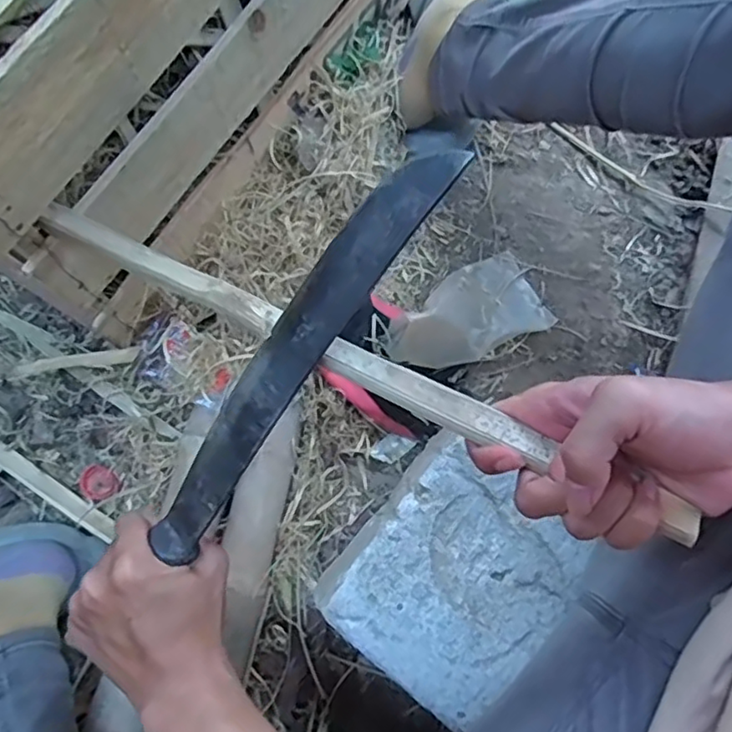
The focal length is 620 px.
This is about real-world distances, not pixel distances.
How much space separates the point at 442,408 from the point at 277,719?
0.379 meters

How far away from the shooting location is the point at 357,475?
593mm

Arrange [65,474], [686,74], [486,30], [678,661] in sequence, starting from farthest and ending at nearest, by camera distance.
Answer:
[65,474], [486,30], [686,74], [678,661]

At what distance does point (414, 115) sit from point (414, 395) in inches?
15.86

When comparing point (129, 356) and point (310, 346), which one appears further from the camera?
point (129, 356)

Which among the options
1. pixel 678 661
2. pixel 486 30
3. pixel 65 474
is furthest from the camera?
pixel 65 474

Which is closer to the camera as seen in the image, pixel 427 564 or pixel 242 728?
pixel 242 728

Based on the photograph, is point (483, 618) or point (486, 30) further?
point (486, 30)

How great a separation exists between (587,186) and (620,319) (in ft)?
0.502

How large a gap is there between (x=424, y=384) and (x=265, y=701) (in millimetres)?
378

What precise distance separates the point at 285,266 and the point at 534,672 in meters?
0.405

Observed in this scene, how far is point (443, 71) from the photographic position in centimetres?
57.7

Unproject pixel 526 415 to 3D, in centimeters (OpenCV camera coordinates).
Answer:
(8.2, 2.6, 32.0)

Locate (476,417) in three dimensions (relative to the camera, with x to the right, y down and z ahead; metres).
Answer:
(0.058, 0.027, 0.325)

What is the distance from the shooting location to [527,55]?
515mm

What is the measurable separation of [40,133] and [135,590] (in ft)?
0.858

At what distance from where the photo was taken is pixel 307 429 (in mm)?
578

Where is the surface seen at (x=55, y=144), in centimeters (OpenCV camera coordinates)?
(-17.8, -12.7, 35.6)

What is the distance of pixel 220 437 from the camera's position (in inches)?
14.54

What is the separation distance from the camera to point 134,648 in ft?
1.198

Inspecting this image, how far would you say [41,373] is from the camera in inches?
24.21

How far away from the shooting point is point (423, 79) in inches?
23.71
